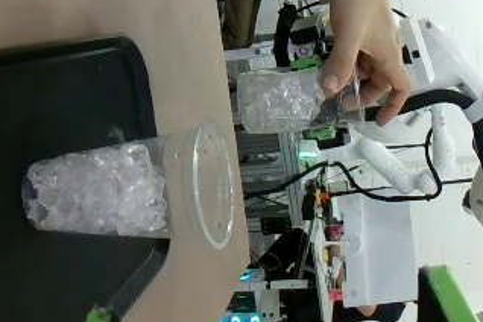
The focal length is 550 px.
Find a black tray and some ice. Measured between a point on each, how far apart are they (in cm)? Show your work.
Black tray: at (11, 108), depth ≈ 38.3 cm
Ice: at (102, 190), depth ≈ 36.6 cm
Gap across the image ≈ 10.0 cm
Depth gap = 38.3 - 36.6 = 1.7 cm
Straight-line distance = √(gap across the image² + depth gap²) = √(10.0² + 1.7²) = 10.1 cm
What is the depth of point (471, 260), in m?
4.527
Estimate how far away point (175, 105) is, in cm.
74.1
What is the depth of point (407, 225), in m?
2.731
